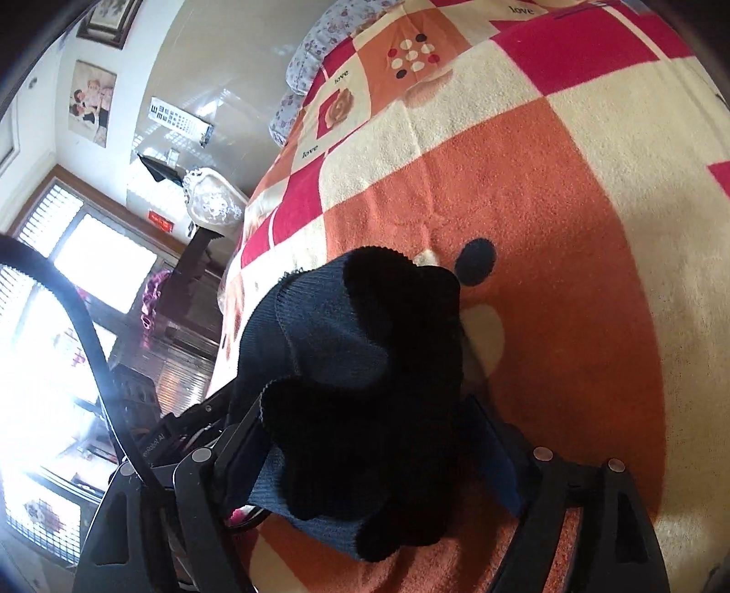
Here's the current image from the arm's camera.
distance from camera to point [371, 197] (millimetres): 247
white ornate chair (x, y): [211, 200]
distance to point [429, 160] minus distance to point [460, 447] (millimetres): 96
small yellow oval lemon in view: 0
